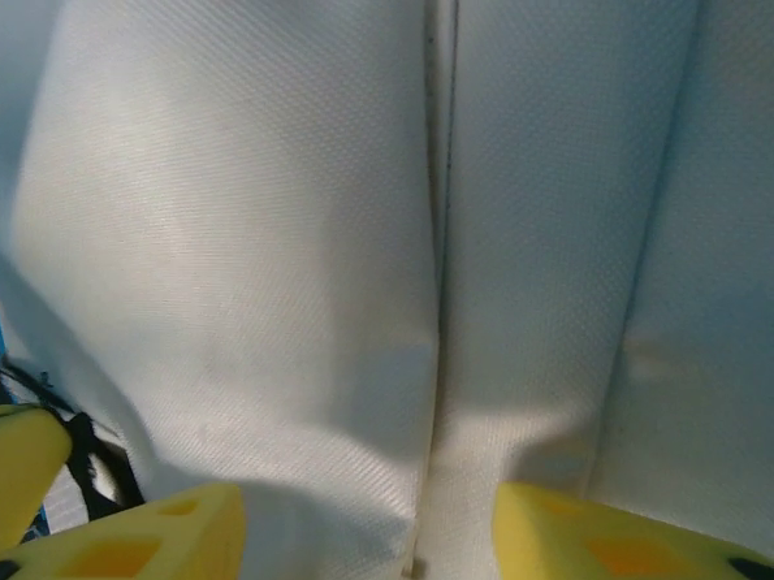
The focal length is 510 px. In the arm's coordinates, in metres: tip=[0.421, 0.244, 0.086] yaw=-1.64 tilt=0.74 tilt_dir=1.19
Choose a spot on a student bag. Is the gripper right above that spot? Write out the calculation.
Student bag: pixel (229, 260)
Going straight down, the gripper lands at: (398, 484)
Error right in the picture ≈ -0.030 m
Error up in the picture ≈ 0.043 m
Picture right, in the arm's axes = (cos(yaw), sin(yaw)) = (cos(-1.64), sin(-1.64)) = (-0.069, -0.998)
Picture up, in the arm's axes = (-sin(yaw), cos(yaw)) = (0.998, -0.069)
Move = error right × picture right + error up × picture up = -0.030 × (-0.069, -0.998) + 0.043 × (0.998, -0.069) = (0.045, 0.027) m
New position = tip + move = (0.421, 0.244) + (0.045, 0.027) = (0.466, 0.271) m
Distance to move = √(0.045² + 0.027²) = 0.052 m
Lined up (within 0.02 m)? 0.052 ≥ 0.02, so no
